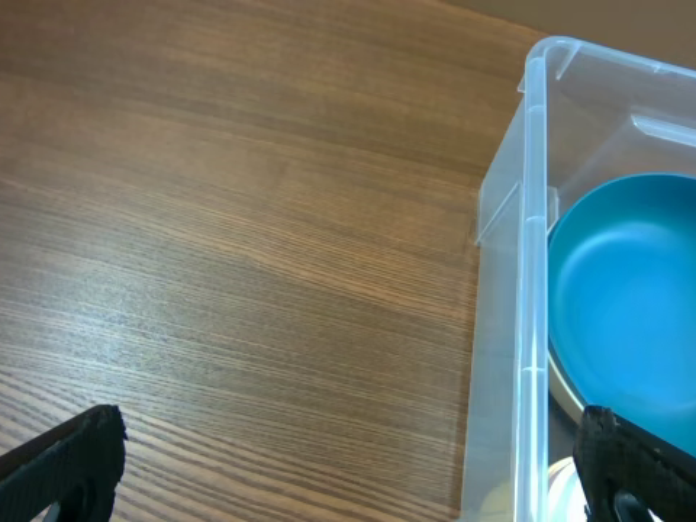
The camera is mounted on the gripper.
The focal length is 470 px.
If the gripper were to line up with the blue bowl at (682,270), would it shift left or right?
right
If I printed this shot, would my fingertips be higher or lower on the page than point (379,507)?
higher
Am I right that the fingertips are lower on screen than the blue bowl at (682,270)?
yes
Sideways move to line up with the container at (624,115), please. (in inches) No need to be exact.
right: 8in
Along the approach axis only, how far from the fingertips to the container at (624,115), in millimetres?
approximately 281mm
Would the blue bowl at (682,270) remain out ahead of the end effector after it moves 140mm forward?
yes
